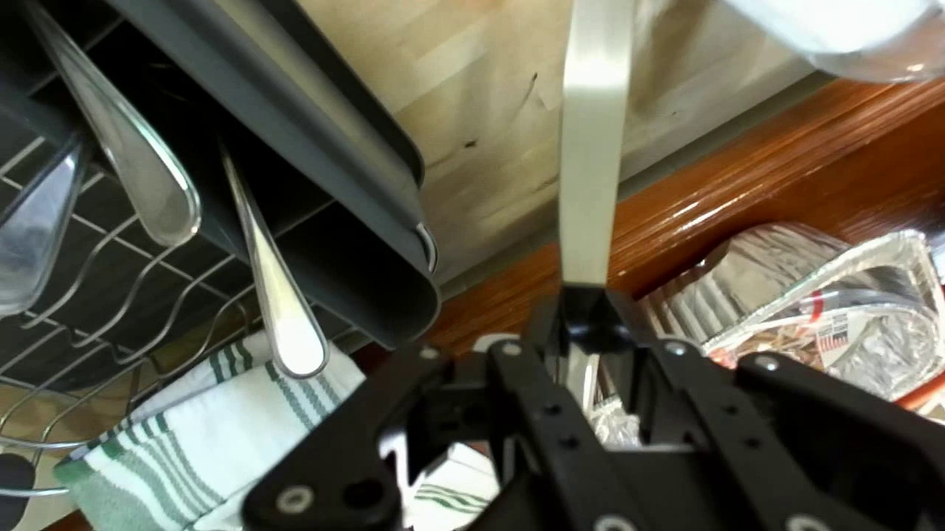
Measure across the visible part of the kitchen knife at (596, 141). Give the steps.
Real size ≈ 1.6 cm
Opposite edges: (560, 139), (621, 144)
Apparent size = √((621 - 560)² + (144 - 139)²) = 61 px
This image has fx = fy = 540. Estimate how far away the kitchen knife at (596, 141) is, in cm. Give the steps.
Distance from the camera = focal length · real size / apparent size = 540 · 1.6 / 61 = 14.2 cm
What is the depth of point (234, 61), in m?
0.197
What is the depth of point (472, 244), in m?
0.505
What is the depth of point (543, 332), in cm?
13.9
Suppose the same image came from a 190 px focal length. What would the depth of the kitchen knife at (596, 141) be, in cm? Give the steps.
Distance from the camera = focal length · real size / apparent size = 190 · 1.6 / 61 = 5.0 cm
